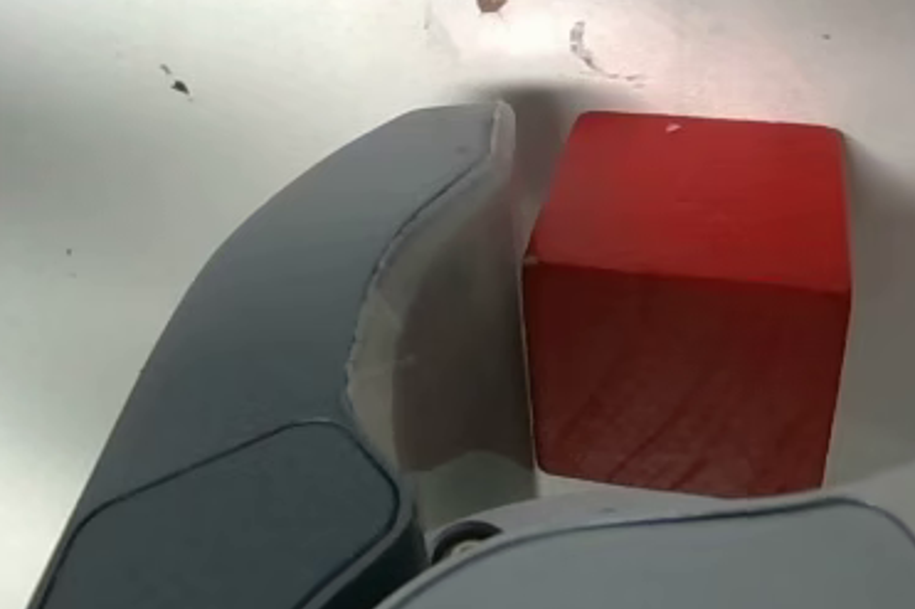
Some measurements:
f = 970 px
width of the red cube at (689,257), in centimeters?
3.9 centimeters, roughly.
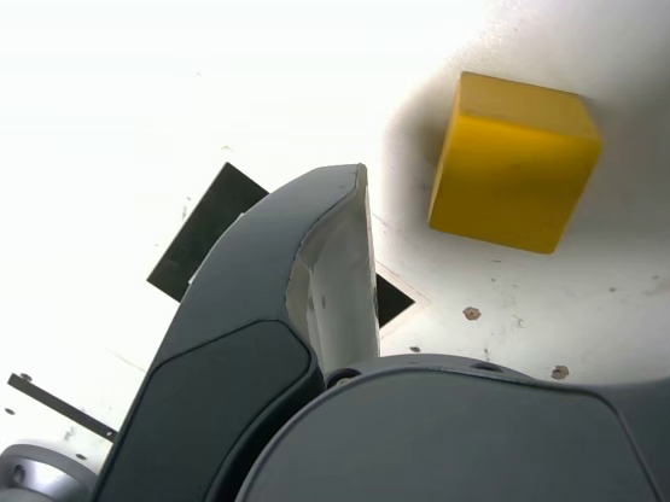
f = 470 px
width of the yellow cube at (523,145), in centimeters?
4.1 centimeters, roughly.
